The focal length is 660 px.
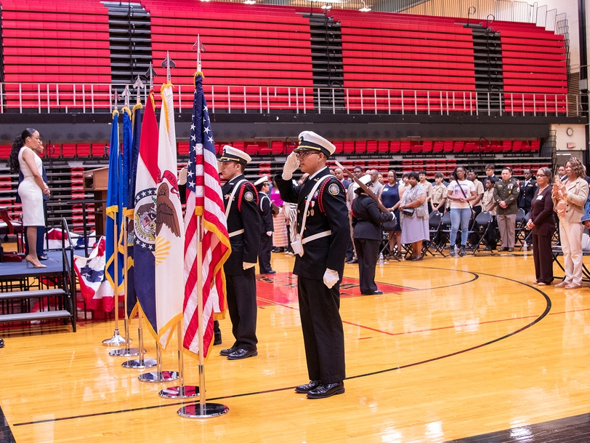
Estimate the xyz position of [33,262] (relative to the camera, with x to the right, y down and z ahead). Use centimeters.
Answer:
(-271, 43, 695)

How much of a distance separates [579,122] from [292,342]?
19146 millimetres

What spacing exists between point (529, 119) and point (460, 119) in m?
2.67

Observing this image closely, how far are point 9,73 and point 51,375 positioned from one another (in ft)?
45.7

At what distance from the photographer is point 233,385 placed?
459 cm

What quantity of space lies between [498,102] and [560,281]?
13.9 meters

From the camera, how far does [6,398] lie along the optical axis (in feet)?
14.3

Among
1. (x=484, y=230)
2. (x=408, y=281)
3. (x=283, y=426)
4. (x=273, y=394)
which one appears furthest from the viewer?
(x=484, y=230)

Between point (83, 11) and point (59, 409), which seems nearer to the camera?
point (59, 409)

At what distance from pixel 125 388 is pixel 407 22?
1994cm

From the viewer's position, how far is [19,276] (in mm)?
6804

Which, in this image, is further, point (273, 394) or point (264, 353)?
point (264, 353)

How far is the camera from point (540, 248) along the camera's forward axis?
349 inches

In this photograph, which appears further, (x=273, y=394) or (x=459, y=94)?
(x=459, y=94)

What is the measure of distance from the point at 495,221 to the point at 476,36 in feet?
36.2

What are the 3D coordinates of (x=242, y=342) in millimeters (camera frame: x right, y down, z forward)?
(-433, 992, 5459)

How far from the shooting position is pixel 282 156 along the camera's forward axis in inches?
706

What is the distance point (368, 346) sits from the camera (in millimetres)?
5610

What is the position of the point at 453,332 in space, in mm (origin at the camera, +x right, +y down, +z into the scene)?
(1461, 1016, 6053)

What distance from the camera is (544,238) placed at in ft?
28.7

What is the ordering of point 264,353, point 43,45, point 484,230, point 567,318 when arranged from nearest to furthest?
point 264,353
point 567,318
point 484,230
point 43,45

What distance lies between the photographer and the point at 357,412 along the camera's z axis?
3.86 m

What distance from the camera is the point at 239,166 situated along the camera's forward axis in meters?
5.58
